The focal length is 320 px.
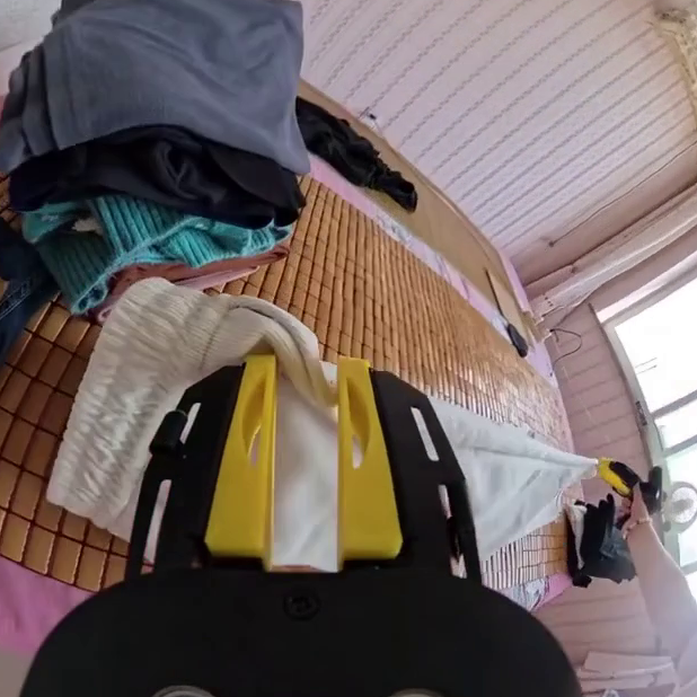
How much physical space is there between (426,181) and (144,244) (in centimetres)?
191.7

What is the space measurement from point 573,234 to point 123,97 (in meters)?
2.827

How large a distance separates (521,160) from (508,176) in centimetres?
14.6

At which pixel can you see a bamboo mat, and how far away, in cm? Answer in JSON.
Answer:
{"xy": [400, 288], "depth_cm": 83.4}

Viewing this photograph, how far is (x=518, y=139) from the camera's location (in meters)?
1.620

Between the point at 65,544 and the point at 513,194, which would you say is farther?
the point at 513,194

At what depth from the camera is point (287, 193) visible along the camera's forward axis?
0.287 meters

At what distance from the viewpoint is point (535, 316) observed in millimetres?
1808

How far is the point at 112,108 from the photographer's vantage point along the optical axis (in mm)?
133

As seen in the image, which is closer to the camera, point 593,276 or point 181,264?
point 181,264

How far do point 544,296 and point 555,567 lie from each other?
2.054 m

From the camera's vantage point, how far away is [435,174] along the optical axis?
1.866 metres

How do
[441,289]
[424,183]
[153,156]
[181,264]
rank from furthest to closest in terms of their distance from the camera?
[424,183] > [441,289] > [181,264] > [153,156]

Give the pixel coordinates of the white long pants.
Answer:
[130, 400]

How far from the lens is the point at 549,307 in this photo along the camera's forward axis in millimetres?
2324

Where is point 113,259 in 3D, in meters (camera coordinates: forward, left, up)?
(0.226, 0.206, 0.080)

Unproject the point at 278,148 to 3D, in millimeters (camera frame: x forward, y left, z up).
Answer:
(289, 69, 209)

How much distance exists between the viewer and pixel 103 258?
0.226m

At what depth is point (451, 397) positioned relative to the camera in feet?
2.492
